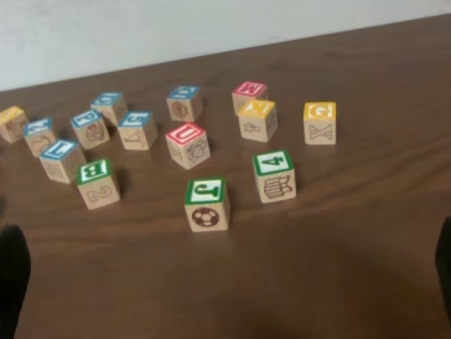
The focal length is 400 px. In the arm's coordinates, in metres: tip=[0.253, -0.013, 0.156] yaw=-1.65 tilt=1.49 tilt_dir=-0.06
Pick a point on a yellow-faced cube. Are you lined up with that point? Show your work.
Yellow-faced cube: at (258, 119)
Spot straight below the gripper: below the picture
Offset right in the picture: about 0.009 m
Offset up in the picture: about 0.278 m
Picture right, in the arm's axes = (cos(yaw), sin(yaw)) = (cos(-1.65), sin(-1.65)) = (-0.079, -0.997)
Picture up, in the arm's axes = (-sin(yaw), cos(yaw)) = (0.997, -0.079)
Move = offset right * picture right + offset up * picture up = 0.009 * (-0.079, -0.997) + 0.278 * (0.997, -0.079) = (0.276, -0.031) m
New position = tip + move = (0.253, -0.013) + (0.276, -0.031) = (0.529, -0.044) m
Distance to move = sqrt(0.276^2 + (-0.031)^2) = 0.278 m
Lined up (within 0.02 m)? 0.278 >= 0.02, so no
